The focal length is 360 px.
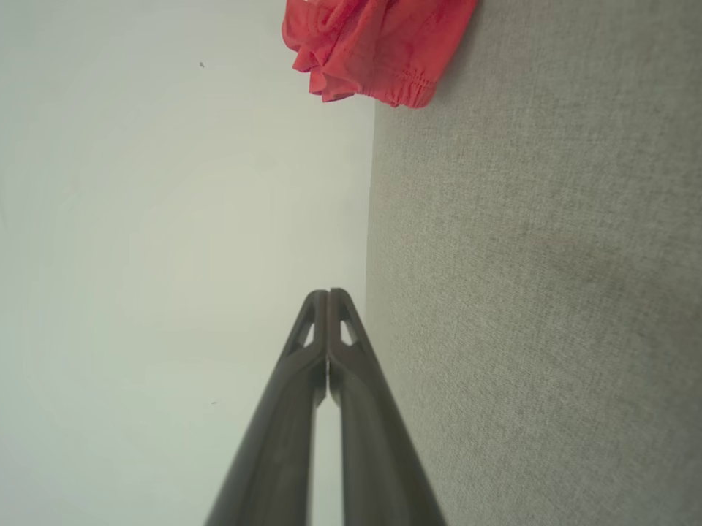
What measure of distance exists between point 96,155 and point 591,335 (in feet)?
1.751

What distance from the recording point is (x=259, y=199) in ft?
1.660

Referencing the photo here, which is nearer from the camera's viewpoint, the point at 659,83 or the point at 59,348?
the point at 659,83

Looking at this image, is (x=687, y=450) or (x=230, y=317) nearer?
(x=687, y=450)

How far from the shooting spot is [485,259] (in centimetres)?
17.8

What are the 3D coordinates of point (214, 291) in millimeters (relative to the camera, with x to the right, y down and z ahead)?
(-215, 45, 554)

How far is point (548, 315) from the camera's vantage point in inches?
5.52

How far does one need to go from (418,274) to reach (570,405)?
0.132m

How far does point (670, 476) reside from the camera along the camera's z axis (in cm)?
9.9

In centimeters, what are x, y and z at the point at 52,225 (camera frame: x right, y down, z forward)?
(-40.0, -5.0, 45.7)

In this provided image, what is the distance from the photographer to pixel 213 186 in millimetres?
484

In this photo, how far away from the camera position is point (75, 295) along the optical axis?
50.6cm

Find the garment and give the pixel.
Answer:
(379, 43)

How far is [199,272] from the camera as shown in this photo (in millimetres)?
534

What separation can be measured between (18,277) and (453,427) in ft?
1.950

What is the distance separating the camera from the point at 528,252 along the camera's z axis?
151 millimetres

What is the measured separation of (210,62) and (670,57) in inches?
17.66

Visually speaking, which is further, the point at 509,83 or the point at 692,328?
the point at 509,83
